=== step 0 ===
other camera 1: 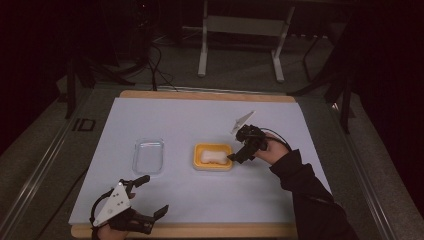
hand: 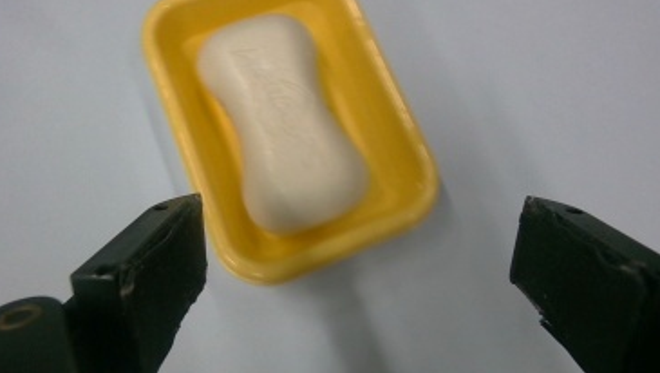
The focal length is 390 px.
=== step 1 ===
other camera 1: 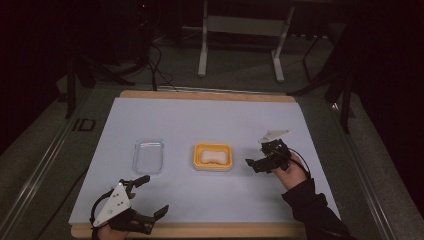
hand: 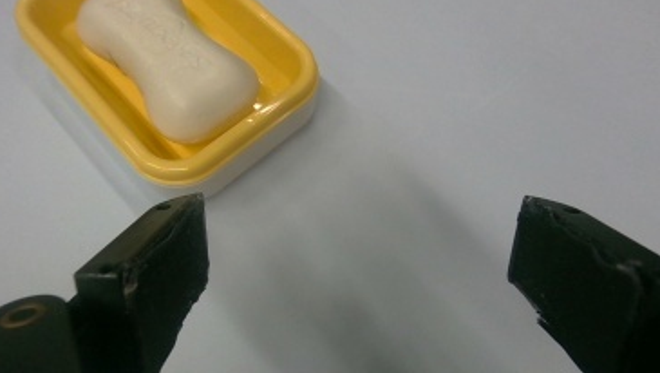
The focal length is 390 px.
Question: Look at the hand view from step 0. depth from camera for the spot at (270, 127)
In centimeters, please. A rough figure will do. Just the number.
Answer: 15

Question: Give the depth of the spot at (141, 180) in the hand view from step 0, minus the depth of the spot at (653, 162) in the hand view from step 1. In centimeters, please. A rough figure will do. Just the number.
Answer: -4

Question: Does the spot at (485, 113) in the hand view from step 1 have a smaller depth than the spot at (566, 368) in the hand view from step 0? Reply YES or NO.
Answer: NO

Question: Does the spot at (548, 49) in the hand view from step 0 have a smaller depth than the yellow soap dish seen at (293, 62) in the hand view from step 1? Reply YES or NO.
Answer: NO

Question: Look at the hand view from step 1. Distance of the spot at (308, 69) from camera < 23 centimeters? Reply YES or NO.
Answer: YES

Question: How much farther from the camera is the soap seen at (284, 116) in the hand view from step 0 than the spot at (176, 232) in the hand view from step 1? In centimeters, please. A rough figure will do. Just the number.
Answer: 8

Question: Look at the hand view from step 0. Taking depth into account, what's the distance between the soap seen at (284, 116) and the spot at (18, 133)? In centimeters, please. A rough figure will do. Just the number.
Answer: 14

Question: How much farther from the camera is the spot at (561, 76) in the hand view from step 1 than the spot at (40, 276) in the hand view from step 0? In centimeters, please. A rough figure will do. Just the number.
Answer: 7

